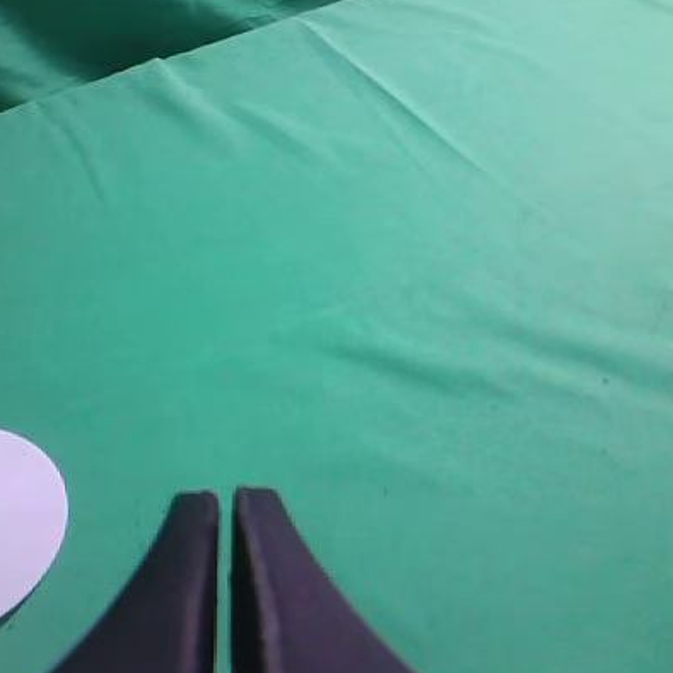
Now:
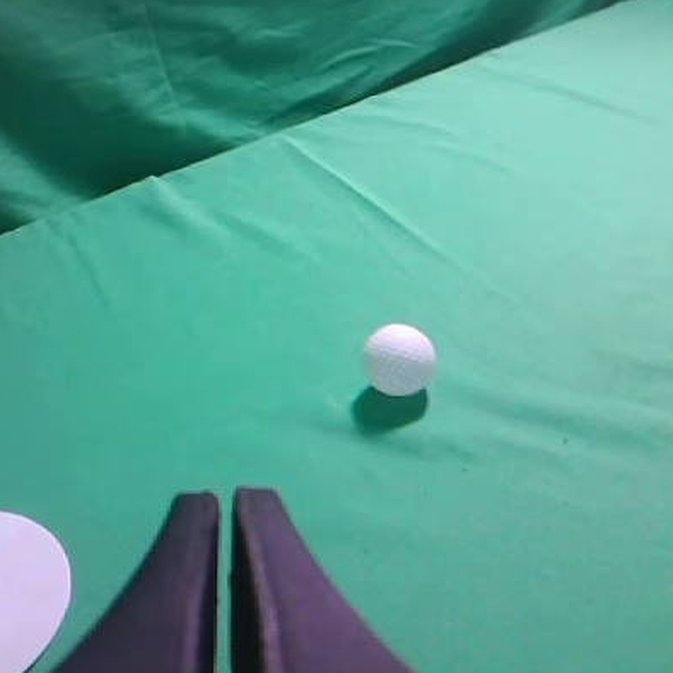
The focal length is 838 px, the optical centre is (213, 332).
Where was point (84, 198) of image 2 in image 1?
[81, 80]
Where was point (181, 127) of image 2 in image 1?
[190, 3]
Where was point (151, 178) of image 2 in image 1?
[155, 60]
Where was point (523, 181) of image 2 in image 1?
[566, 86]
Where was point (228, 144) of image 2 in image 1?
[241, 25]
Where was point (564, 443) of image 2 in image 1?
[604, 384]
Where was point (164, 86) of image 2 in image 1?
out of view
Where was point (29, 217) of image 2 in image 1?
[21, 98]
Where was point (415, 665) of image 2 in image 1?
[437, 620]
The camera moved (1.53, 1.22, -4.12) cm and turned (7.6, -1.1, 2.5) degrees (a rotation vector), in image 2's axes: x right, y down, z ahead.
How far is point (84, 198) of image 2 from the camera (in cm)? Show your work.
In image 1: (81, 80)
Lens distortion: small
With the camera's turn undone = (81, 80) rotated by (-7.6, 1.1, -2.5) degrees = (93, 203)
Parallax in x = 93 - 84 = 9 px, too small to triangulate
Depth ≈ 80.2 cm
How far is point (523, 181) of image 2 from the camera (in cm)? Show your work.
In image 1: (566, 86)
Lens distortion: small
With the camera's turn undone = (566, 86) rotated by (-7.6, 1.1, -2.5) degrees = (566, 186)
Parallax in x = 566 - 523 = 43 px
Pixels from centre = 566 - 213 = 353 px
Depth = (focal length * move right - pixels from centre * move ahead) / parallax = (838 * 1.53 - 353 * (-4.12)) / 43 = (1282.14 - (-1454.36)) / 43 = 2736.5 / 43 = 63.6 cm
